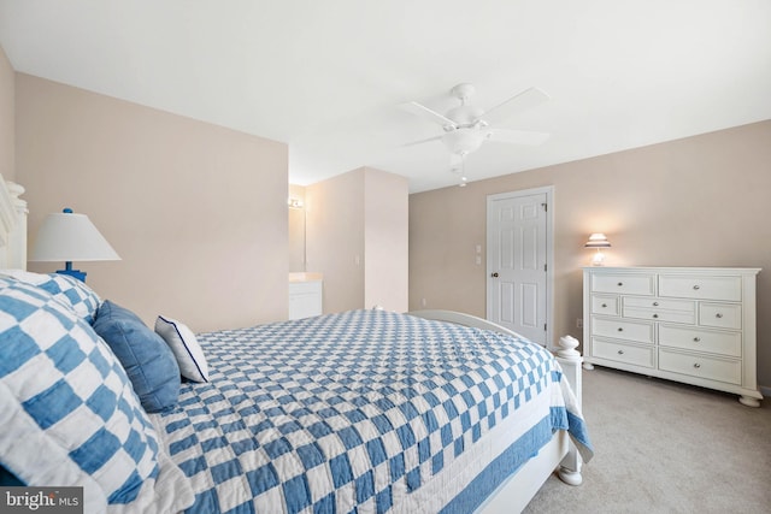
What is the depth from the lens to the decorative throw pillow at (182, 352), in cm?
117.4
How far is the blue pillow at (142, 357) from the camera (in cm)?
93.7
